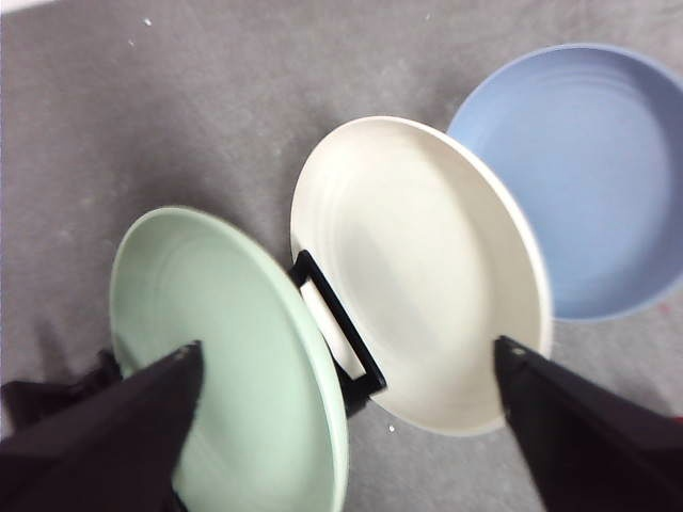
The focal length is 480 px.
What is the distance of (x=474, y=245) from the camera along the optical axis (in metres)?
0.28

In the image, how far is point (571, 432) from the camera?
0.317 ft

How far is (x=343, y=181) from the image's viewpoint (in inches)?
13.08

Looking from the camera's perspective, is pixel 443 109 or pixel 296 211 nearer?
pixel 296 211

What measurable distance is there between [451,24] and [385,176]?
1.066 feet

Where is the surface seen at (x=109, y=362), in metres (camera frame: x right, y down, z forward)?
(-0.161, 0.071, 0.327)

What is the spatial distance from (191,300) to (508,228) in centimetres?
18.5

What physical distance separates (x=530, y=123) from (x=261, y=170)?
0.754 feet

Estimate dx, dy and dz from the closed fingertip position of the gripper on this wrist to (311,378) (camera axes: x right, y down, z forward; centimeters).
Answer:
(-1.8, 3.2, 10.1)

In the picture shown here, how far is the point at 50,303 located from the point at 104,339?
0.164ft

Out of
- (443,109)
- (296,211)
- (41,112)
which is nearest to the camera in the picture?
(296,211)

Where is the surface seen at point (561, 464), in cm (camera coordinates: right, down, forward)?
(4.4, 4.3, 10.1)

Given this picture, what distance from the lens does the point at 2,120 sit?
41.5 cm

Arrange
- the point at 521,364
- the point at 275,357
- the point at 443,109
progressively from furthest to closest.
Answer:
the point at 443,109 > the point at 275,357 > the point at 521,364

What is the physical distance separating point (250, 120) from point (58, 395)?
0.28 meters

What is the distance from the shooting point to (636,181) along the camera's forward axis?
34.8 cm

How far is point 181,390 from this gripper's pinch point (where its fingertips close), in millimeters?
44

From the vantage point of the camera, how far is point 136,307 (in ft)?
1.05

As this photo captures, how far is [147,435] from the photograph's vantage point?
10.1 cm

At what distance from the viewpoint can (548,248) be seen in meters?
0.39

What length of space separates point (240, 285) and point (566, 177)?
263mm

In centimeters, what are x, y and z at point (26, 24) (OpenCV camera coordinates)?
(-30.3, -21.8, 45.2)

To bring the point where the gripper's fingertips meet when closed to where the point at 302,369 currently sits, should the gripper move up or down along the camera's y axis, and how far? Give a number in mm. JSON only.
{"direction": "down", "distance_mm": 29}

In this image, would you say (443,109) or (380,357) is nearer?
(380,357)

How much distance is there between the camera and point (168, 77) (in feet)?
1.50

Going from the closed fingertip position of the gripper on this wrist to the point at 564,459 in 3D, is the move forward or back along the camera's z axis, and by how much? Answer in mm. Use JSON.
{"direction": "back", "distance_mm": 33}

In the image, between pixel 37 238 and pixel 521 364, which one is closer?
pixel 521 364
